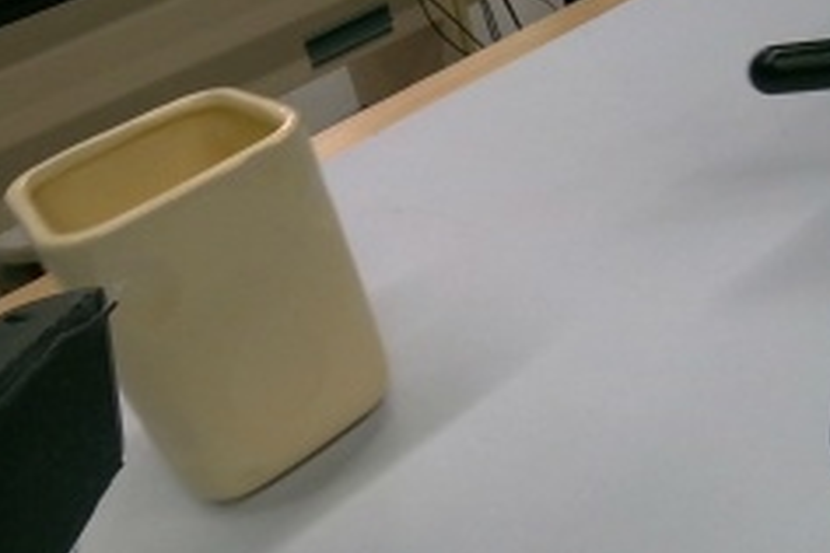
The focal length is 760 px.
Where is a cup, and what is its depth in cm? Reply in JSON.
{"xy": [176, 211], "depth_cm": 19.9}
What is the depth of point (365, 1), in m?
1.640
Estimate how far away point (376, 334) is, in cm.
26.0
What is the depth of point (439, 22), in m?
1.767
